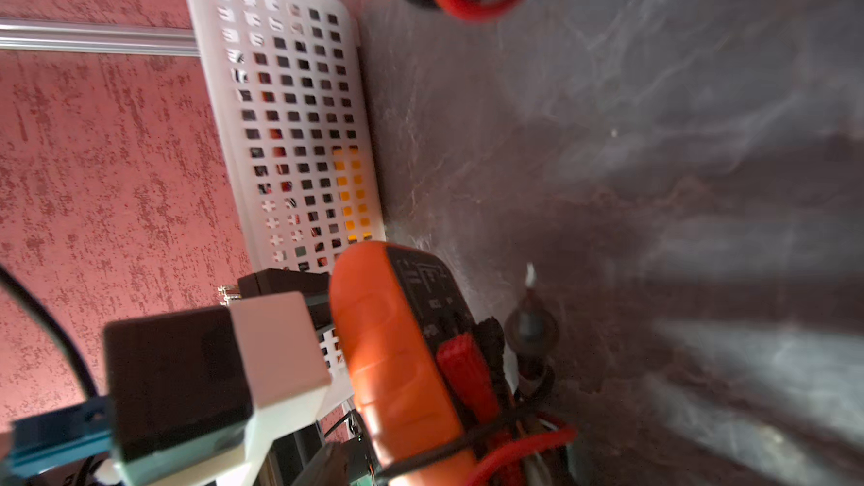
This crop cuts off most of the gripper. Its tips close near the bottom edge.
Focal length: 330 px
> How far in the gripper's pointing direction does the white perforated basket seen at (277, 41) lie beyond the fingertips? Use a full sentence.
In the pointing direction, the distance still to close between the jaws and the white perforated basket seen at (277, 41) is 7.2 in.
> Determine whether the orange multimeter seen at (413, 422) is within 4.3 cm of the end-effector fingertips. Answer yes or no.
yes
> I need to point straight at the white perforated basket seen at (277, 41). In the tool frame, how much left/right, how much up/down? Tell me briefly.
Move 3.9 in left and 4.7 in up.
